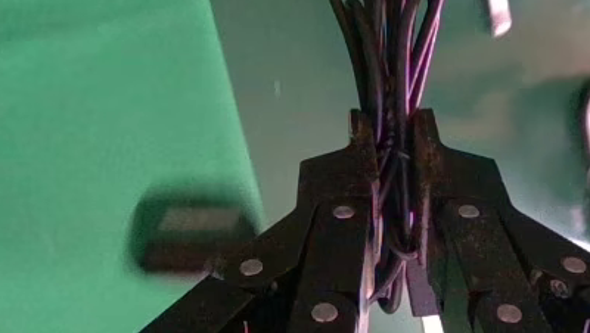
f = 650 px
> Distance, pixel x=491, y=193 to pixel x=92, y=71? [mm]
367 mm
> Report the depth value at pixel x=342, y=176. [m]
0.13 m
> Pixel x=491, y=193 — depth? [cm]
12 cm
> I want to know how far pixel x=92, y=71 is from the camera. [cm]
44 cm
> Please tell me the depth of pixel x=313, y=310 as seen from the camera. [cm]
9 cm
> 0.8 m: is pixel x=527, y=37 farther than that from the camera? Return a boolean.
true
